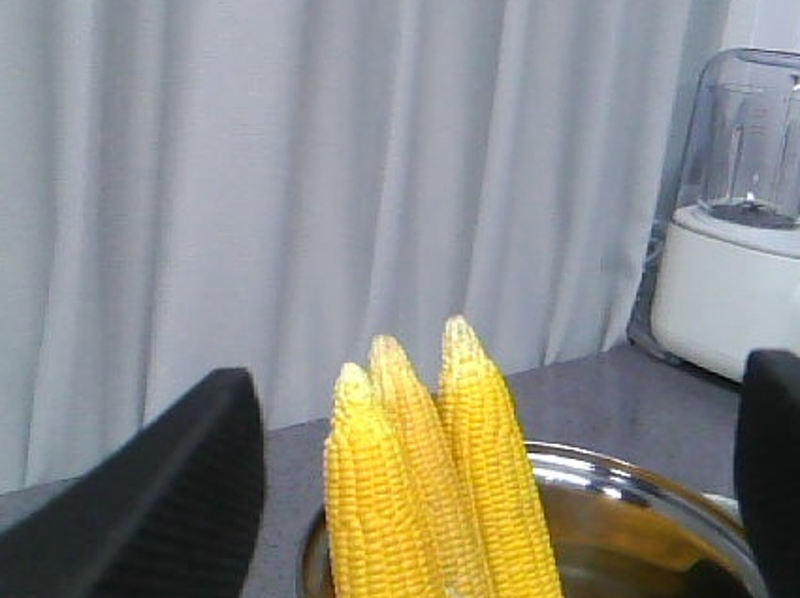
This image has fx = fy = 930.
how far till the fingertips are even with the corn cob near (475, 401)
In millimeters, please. Around 324 mm
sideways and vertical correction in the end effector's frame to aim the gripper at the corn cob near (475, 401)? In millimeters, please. Left: 4 mm; down: 219 mm
